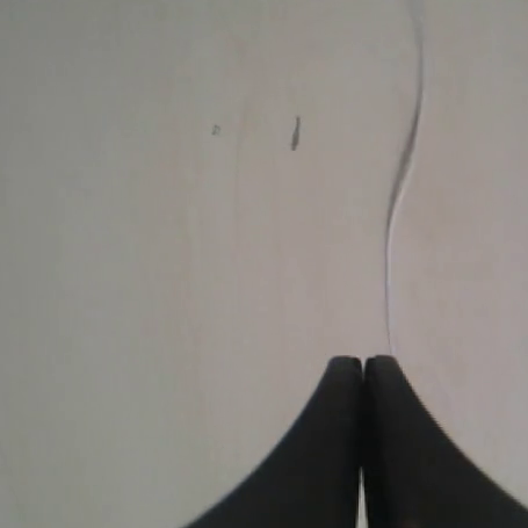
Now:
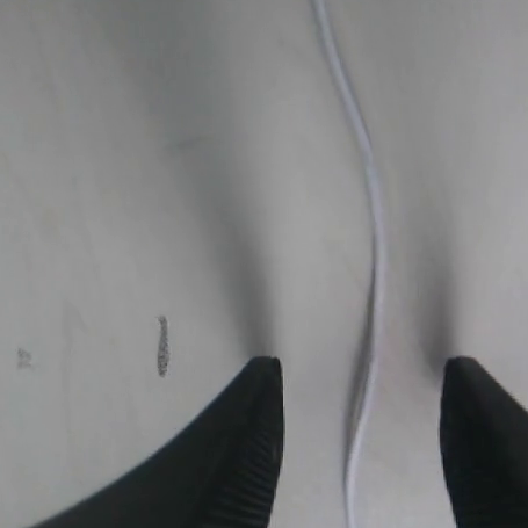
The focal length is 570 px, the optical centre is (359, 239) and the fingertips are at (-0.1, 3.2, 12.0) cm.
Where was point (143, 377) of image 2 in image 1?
[282, 150]
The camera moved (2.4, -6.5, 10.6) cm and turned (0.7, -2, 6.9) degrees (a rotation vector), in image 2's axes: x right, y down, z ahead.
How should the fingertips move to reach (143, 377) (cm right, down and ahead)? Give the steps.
In image 1: (282, 150)
Lens distortion: small
With the camera's turn undone = (282, 150) rotated by (-0.7, 2, -6.9) degrees = (293, 166)
Shift in y = 166 - 377 = -211 px
Pixels from centre = 166 - 239 = -73 px
Depth = (focal length × move down - pixels from centre × move ahead) / shift = (570 × (-6.5) - (-73) × 10.6) / (-211) = (-3705 - (-773.8)) / (-211) = -2931.2 / (-211) = 13.9 cm
Right of the camera = (x - centre x) × depth / focal length = (143 - 359) × 13.9 / 570 = -5.3 cm
Down from the camera = (y - centre y) × depth / focal length = (377 - 239) × 13.9 / 570 = 3.4 cm
From the fingertips = (right, down, depth) - fingertips = (-5.3, 3.4, 13.9) - (-0.1, 3.2, 12.0) = (-5.2, 0.2, 1.9) cm
If I closed now, would that point be between the fingertips? no
